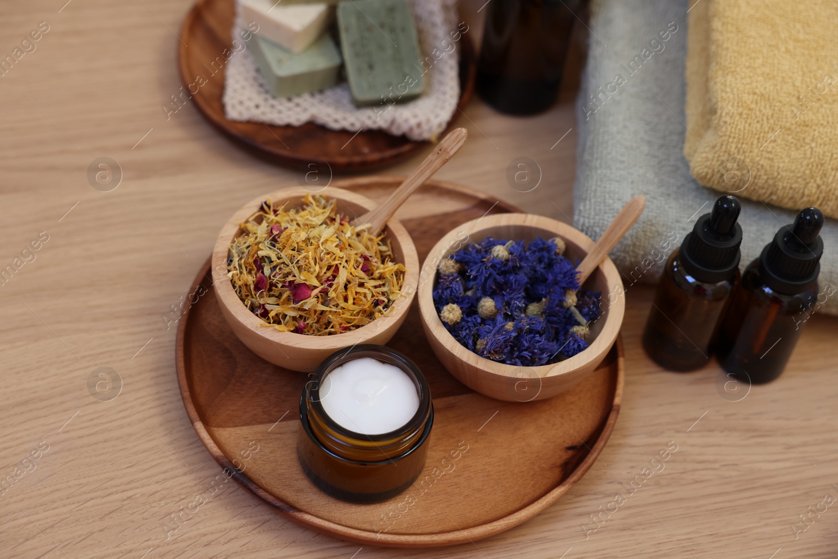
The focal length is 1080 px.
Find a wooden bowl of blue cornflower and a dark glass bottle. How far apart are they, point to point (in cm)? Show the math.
Wooden bowl of blue cornflower: pixel (519, 305), depth ≈ 59.1 cm
Dark glass bottle: pixel (773, 302), depth ≈ 58.5 cm
Offset across the image ≈ 13.7 cm
Depth offset = 59.1 − 58.5 = 0.6 cm
Straight-line distance = √(offset across the image² + depth offset²) = √(13.7² + 0.6²) = 13.7 cm
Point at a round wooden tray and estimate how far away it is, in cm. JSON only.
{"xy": [464, 435], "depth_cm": 58.8}
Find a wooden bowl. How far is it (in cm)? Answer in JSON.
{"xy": [506, 373], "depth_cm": 55.5}
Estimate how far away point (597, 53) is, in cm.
73.0
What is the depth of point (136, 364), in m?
0.613
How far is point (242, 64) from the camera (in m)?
0.742
